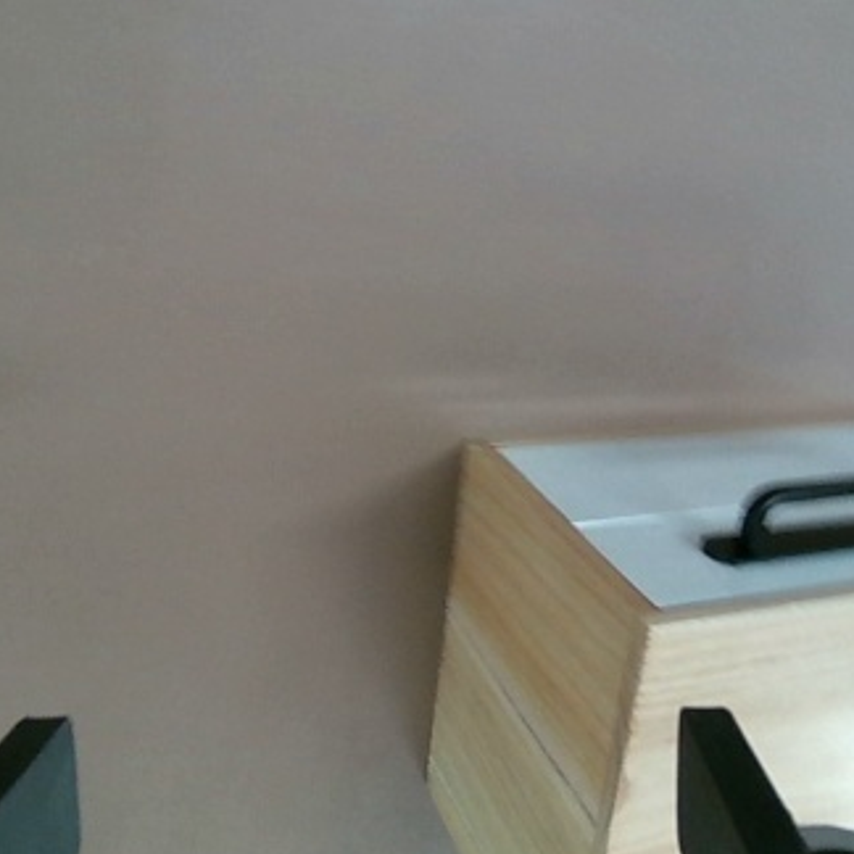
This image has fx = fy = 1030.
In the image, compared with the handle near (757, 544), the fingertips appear lower.
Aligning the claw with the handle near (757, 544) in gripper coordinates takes 164 millimetres right and 65 millimetres down.
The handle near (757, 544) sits 379 millimetres from the gripper's fingertips.
